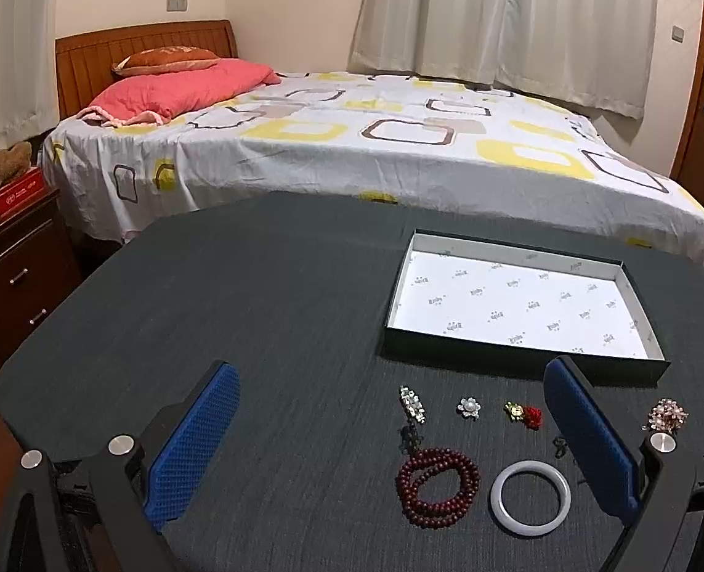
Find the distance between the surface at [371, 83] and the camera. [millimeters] 1590 millimeters
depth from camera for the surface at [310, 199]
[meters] 0.711 meters
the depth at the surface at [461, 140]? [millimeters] 810 millimeters
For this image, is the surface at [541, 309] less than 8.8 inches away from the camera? No
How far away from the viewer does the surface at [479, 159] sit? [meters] 0.692 meters
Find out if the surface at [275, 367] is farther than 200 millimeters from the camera Yes
